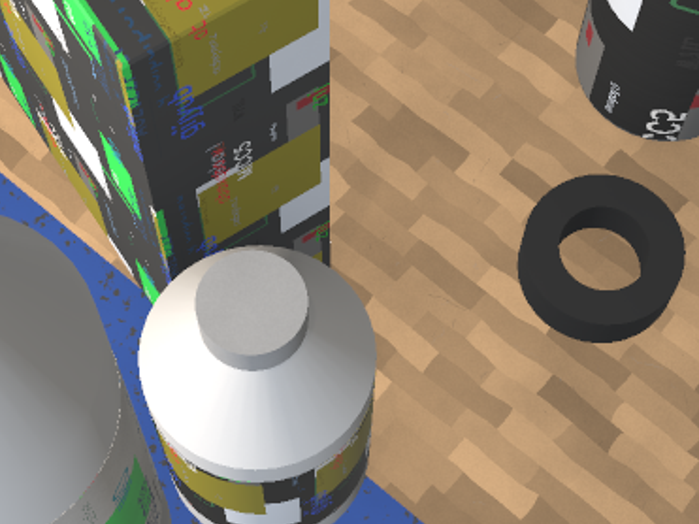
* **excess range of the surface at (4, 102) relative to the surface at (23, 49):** 96 mm
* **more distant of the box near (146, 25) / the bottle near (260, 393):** the bottle
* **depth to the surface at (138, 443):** 468 mm
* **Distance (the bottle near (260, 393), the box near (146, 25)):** 115 mm
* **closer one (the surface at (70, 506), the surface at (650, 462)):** the surface at (70, 506)
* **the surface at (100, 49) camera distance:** 404 mm
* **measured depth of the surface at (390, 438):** 579 mm
